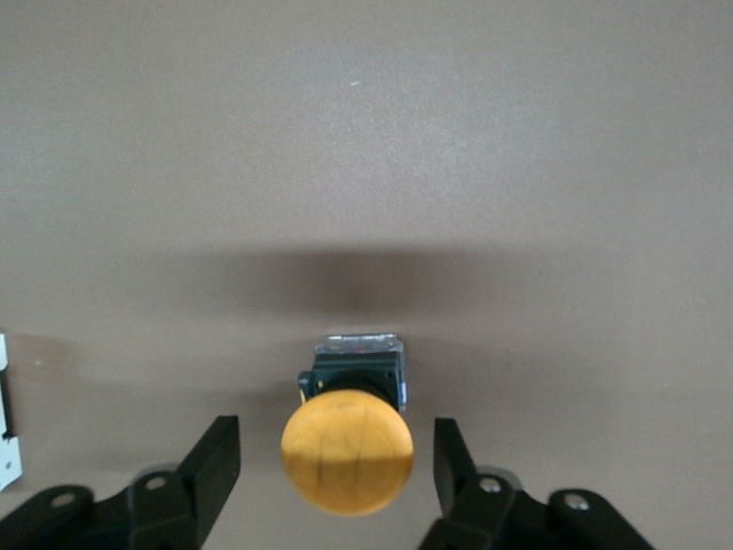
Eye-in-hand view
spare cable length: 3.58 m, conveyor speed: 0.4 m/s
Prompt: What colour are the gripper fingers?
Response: The gripper fingers are black.

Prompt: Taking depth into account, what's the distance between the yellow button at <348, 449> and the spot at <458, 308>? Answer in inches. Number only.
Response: 3.6

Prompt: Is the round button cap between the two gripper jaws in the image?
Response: Yes, the cap sits between the two jaws.

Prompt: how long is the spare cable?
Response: The spare cable is 3.58 m long.

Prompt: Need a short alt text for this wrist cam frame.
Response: Push button between gripper jaws

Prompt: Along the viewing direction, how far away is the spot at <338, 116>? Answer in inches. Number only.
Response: 7.3

